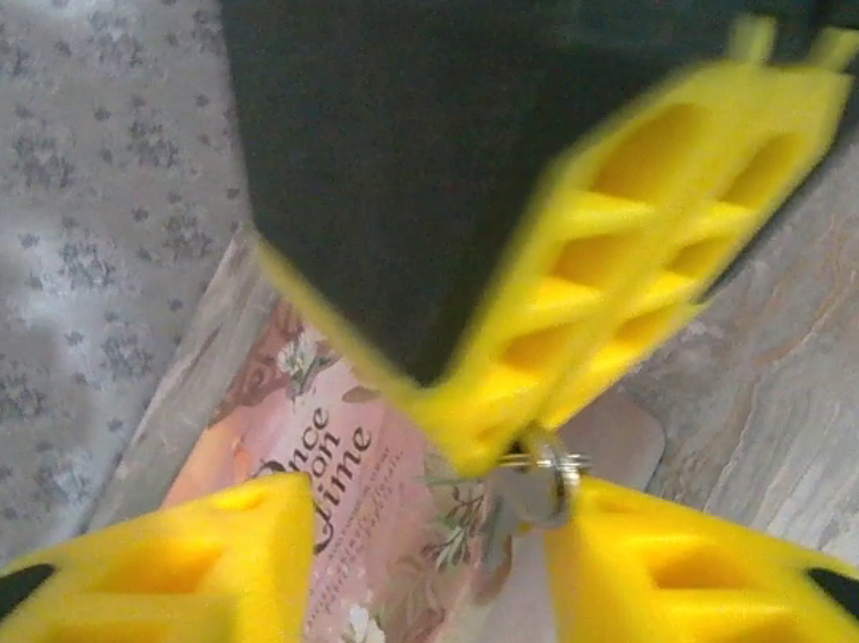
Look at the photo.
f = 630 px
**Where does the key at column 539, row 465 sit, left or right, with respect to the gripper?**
right

